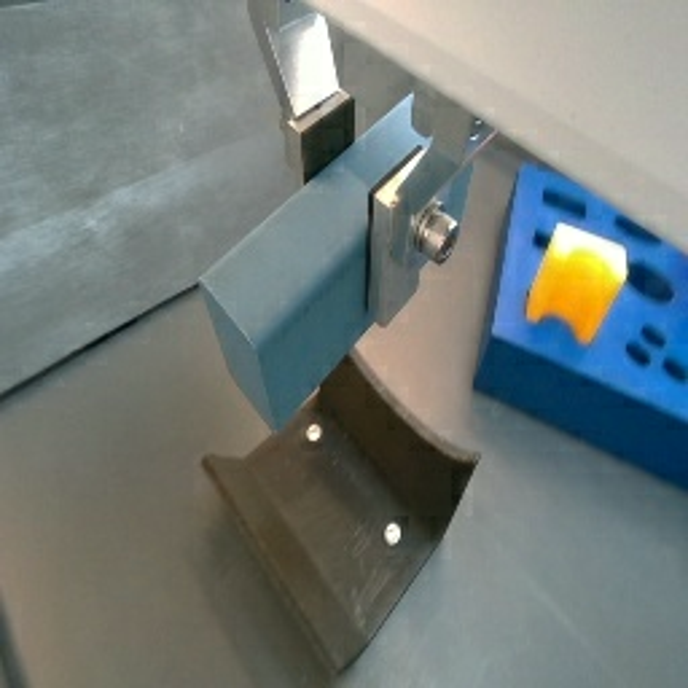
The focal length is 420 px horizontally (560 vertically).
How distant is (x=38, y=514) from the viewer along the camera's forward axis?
10.38 inches

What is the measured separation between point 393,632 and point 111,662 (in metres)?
0.157

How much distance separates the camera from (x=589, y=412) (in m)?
0.316

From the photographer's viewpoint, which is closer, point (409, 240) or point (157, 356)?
point (409, 240)

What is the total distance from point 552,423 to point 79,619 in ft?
1.120

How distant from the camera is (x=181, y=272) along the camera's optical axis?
0.375 metres

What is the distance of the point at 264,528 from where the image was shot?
0.798ft

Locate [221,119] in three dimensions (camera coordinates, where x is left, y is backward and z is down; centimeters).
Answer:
(11.1, -40.4, -16.3)

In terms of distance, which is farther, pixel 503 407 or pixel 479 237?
pixel 479 237

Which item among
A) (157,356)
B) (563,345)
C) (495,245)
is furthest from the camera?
(495,245)

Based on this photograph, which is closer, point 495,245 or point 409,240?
point 409,240

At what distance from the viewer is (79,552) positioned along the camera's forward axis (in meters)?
0.253

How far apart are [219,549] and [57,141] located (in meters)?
0.272

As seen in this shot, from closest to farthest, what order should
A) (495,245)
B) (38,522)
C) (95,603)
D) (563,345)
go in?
(95,603), (38,522), (563,345), (495,245)

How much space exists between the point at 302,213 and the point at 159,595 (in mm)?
206

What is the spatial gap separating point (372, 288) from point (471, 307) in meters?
0.294

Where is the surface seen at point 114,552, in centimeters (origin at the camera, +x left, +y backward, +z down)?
(13.7, -25.6, 9.6)

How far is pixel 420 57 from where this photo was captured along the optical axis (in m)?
0.077

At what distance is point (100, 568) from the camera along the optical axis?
0.820 feet

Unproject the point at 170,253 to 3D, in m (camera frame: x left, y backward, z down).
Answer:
(0.147, -0.371, -0.060)

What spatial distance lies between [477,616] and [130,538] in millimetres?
218

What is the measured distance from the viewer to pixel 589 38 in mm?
57

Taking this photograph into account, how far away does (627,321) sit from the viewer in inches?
13.28
